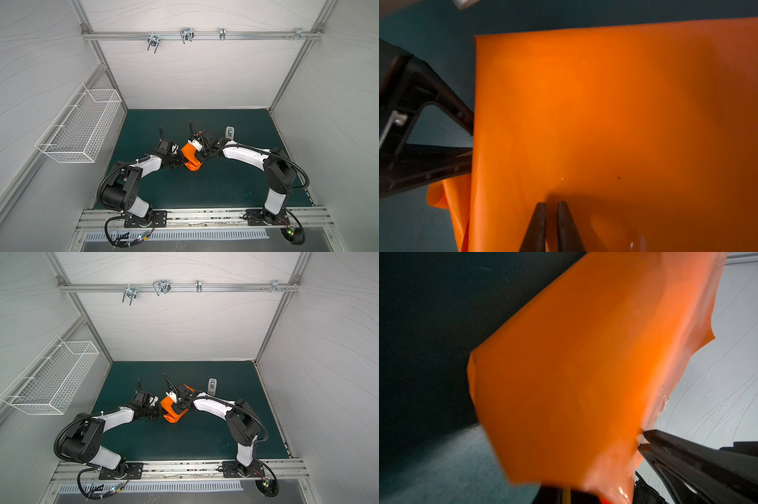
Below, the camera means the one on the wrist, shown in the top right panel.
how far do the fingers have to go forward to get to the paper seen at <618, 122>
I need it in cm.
2.9 cm
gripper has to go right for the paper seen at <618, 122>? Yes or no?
yes
